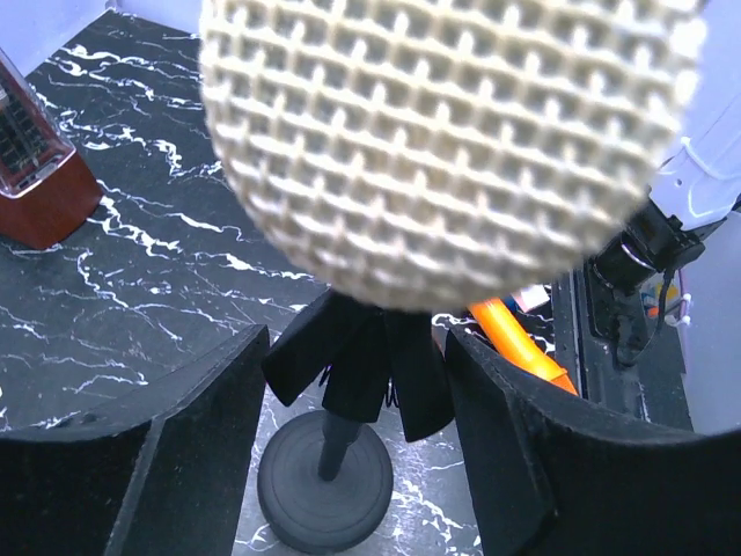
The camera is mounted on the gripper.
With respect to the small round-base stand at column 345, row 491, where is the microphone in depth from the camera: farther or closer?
closer
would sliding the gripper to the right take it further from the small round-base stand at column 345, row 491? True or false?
True
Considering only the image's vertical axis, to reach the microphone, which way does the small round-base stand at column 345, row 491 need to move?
up
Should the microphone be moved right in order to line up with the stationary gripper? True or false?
False
